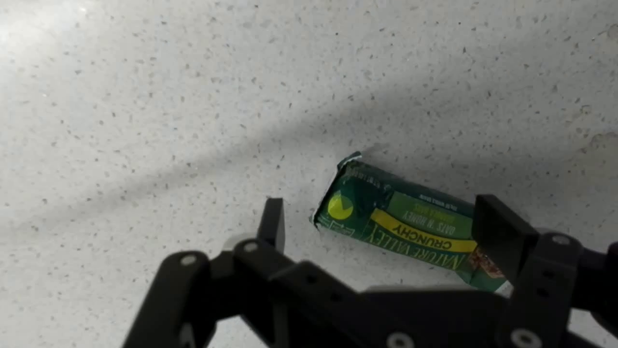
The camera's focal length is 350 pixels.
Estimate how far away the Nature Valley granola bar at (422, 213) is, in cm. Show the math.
Actual size ~ 4.1 cm
Endpoints: (406, 255), (432, 189)
Size in the image = sqrt((432 - 406)**2 + (255 - 189)**2) = 71 px
Distance from the camera = focal length * actual size / size in the image = 350 * 4.1 / 71 = 20.2 cm
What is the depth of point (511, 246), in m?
0.128
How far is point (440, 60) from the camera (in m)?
0.190
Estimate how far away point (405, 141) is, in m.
0.204
